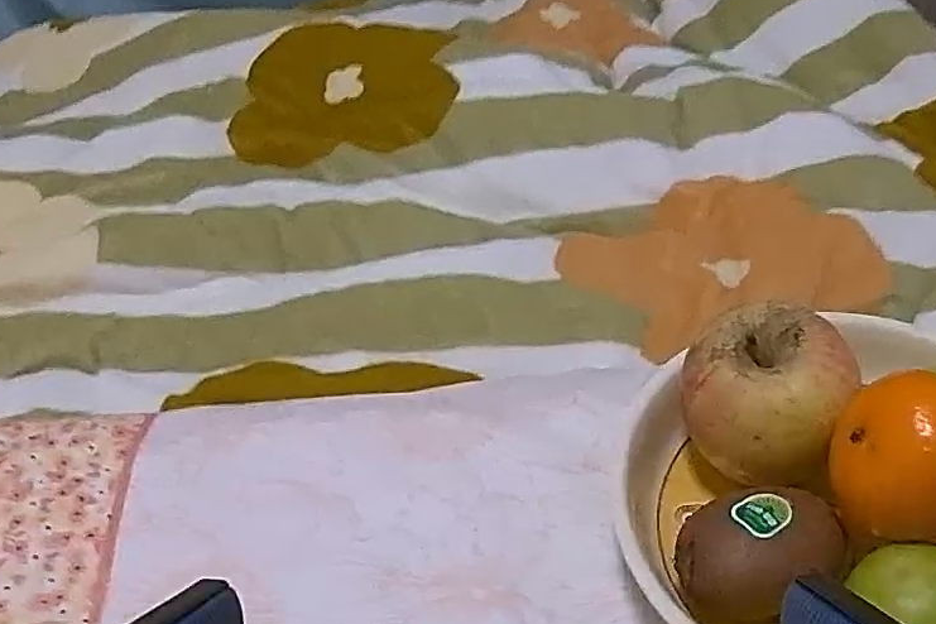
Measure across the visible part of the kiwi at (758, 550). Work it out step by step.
Real size ≈ 6.1 cm
Edges: (685, 600), (828, 504)
Apparent size = sqrt((828 - 685)^2 + (600 - 504)^2) = 172 px
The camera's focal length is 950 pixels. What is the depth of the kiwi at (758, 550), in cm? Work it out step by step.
Depth = focal length * real size / apparent size = 950 * 6.1 / 172 = 33.7 cm
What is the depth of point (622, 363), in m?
0.70
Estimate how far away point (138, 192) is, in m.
0.89
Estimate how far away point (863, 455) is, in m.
0.30
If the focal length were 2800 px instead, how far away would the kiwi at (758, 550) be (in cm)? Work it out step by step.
Depth = focal length * real size / apparent size = 2800 * 6.1 / 172 = 99.3 cm
